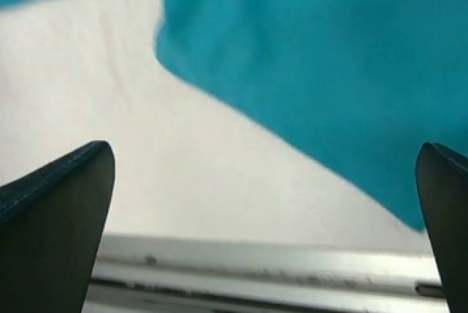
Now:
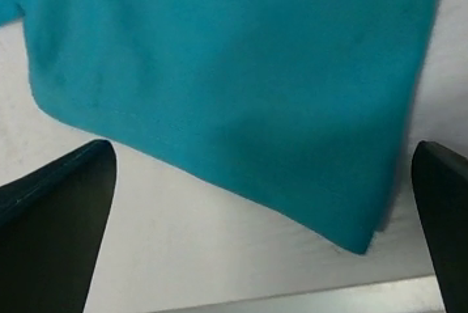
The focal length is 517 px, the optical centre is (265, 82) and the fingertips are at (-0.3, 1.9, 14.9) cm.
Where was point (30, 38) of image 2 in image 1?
[165, 3]
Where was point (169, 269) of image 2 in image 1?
[242, 209]
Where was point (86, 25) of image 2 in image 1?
[218, 3]
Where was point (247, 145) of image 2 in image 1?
[338, 127]
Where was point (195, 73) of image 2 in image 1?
[306, 62]
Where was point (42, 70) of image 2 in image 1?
[171, 31]
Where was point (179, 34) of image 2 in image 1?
[300, 29]
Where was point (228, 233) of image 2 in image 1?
[304, 191]
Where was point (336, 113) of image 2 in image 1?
[421, 118]
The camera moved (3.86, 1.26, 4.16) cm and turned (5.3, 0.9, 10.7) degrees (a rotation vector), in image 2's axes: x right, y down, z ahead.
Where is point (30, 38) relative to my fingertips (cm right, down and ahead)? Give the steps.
Match in image 1: (165, 3)
Lens distortion: small
Without the rotation = (165, 3) rotated by (-5.3, -0.9, -10.7) degrees = (149, 71)
Parallax in x = 149 - 30 = 119 px
Pixels from centre = 149 - 265 = -116 px
Depth = (focal length * move right - pixels from centre * move ahead) / parallax = (517 * 3.86 - (-116) * 4.16) / 119 = (1995.62 - (-482.56)) / 119 = 2478.18 / 119 = 20.8 cm
Right of the camera = (x - centre x) * depth / focal length = (30 - 265) * 20.8 / 517 = -9.5 cm
Down from the camera = (y - centre y) * depth / focal length = (38 - 82) * 20.8 / 517 = -1.8 cm
Offset = (right, down, depth) - fingertips = (-9.5, -1.8, 20.8) - (-0.3, 1.9, 14.9) = (-9.2, -3.7, 5.9) cm
Between the fingers? no
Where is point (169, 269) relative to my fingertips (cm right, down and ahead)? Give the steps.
Match in image 1: (242, 209)
Lens distortion: small
Without the rotation = (242, 209) rotated by (-5.3, -0.9, -10.7) degrees = (262, 264)
Parallax in x = 262 - 169 = 93 px
Pixels from centre = 262 - 265 = -3 px
Depth = (focal length * move right - pixels from centre * move ahead) / parallax = (517 * 3.86 - (-3) * 4.16) / 93 = (1995.62 - (-12.48)) / 93 = 2008.1 / 93 = 21.6 cm
Right of the camera = (x - centre x) * depth / focal length = (169 - 265) * 21.6 / 517 = -4.0 cm
Down from the camera = (y - centre y) * depth / focal length = (269 - 82) * 21.6 / 517 = 7.8 cm
Offset = (right, down, depth) - fingertips = (-4.0, 7.8, 21.6) - (-0.3, 1.9, 14.9) = (-3.7, 5.9, 6.7) cm
Between the fingers? no
